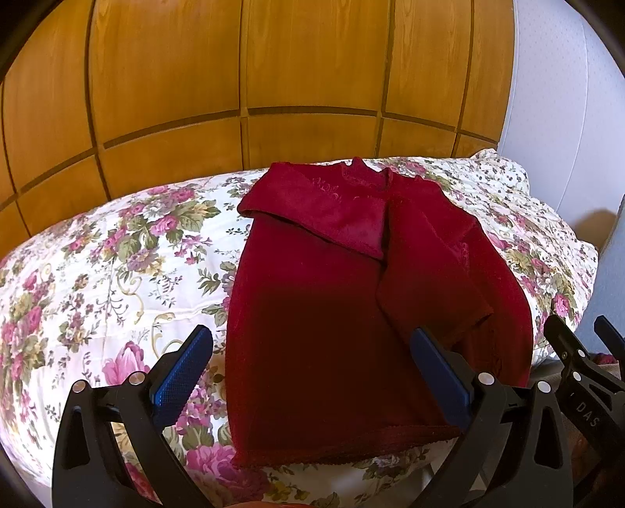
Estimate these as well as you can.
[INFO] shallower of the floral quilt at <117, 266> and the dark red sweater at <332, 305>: The dark red sweater.
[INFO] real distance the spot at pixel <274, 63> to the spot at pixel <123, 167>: 0.437 m.
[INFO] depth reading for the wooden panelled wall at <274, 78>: 0.434 m.
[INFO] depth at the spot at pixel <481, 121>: 0.693 m.
